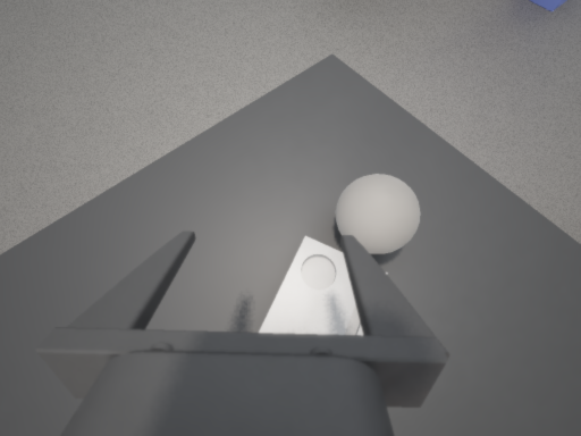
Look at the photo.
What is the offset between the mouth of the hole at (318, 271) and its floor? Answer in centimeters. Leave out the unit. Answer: 0.7
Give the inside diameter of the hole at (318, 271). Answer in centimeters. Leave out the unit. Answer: 3.0
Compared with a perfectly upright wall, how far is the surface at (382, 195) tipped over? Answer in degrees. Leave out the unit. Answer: 82
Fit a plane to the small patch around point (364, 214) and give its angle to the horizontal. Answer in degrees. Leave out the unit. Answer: 38
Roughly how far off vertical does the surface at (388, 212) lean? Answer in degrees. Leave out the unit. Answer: 69
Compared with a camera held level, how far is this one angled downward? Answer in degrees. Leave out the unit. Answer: 68
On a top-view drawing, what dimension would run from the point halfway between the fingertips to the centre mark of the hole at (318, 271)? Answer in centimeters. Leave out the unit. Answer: 3.2
